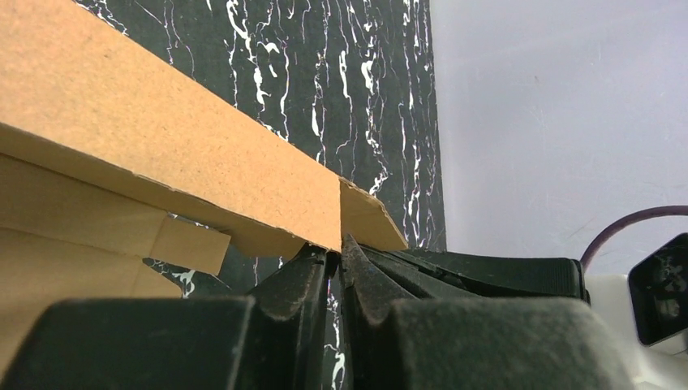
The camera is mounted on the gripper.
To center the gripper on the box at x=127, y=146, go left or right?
Left
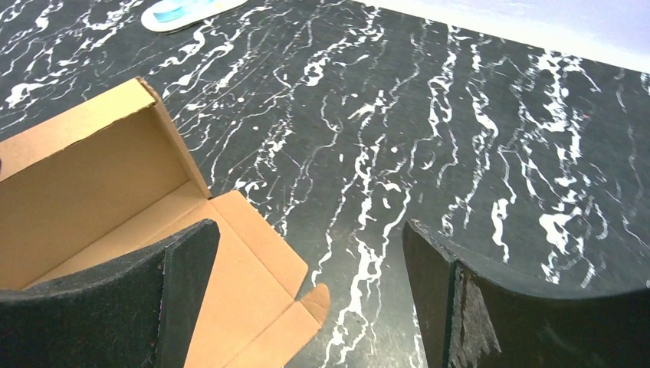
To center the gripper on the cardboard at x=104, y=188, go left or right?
Left
